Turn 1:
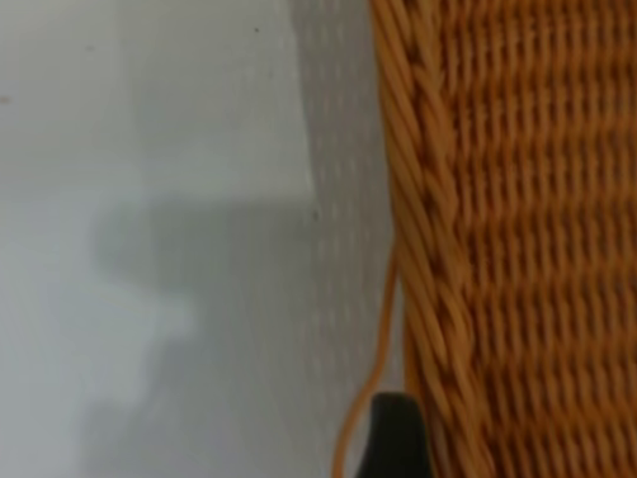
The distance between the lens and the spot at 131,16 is 285 mm.
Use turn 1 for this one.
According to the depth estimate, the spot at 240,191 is 279 mm from the camera.
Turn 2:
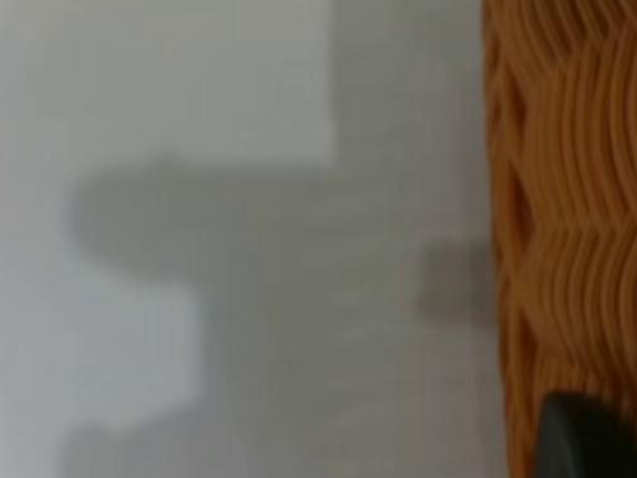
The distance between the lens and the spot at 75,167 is 221 mm.
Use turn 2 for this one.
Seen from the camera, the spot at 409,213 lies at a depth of 227 mm.
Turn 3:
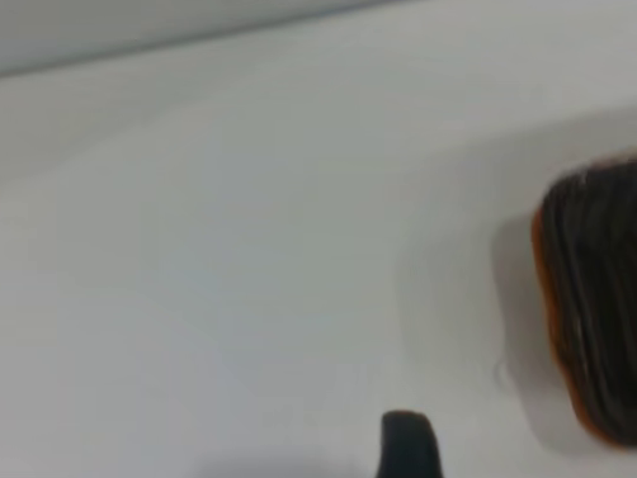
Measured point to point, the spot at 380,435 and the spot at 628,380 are 187 mm apart.
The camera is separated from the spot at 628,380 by 540 mm.
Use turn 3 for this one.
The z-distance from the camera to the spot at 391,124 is 689 mm.
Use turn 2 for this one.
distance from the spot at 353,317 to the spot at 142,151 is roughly 77 mm
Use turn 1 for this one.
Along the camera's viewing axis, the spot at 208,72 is 284 mm out.
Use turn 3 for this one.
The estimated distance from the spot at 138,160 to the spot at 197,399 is 218 mm.
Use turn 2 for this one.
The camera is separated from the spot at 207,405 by 218 mm.
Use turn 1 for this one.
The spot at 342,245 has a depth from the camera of 280 mm.
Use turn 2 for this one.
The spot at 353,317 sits 223 mm from the camera.
